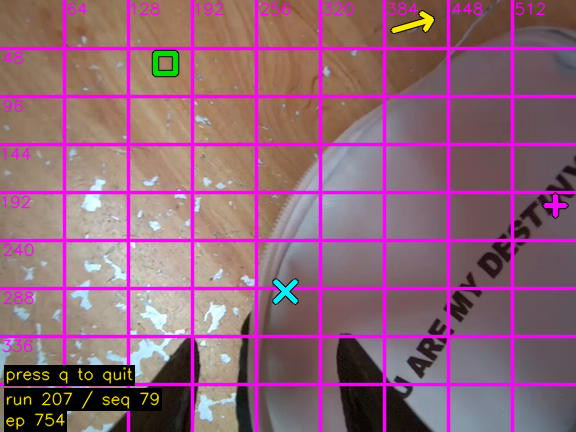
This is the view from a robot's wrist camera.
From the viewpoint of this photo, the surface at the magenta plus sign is 0.13 m away.
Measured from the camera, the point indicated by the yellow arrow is 0.14 m away.
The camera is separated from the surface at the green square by 0.13 m.
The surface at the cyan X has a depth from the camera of 0.10 m.
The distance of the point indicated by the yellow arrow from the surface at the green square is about 0.15 m.
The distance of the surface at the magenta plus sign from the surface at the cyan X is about 0.14 m.
